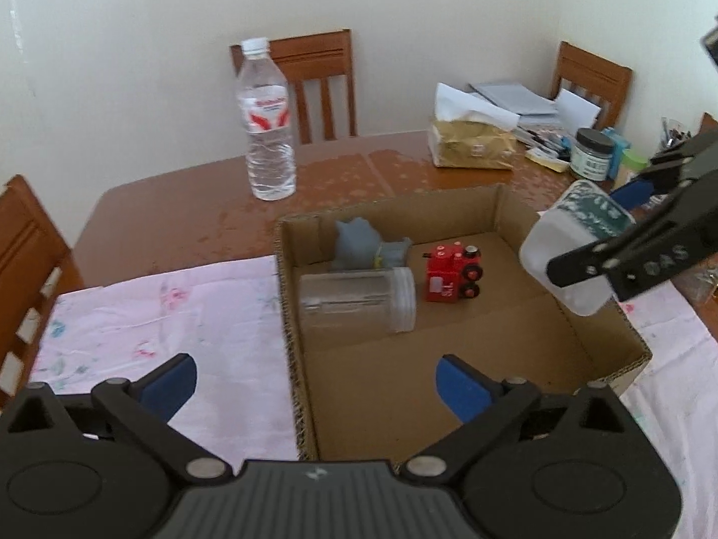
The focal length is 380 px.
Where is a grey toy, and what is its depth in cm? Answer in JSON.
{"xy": [361, 247], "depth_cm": 33.6}
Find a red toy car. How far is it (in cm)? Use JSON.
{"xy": [452, 268], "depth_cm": 30.4}
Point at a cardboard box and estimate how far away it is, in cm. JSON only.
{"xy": [366, 399], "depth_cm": 26.2}
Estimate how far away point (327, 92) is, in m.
1.127
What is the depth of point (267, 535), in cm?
4.3
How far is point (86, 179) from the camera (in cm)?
119.5
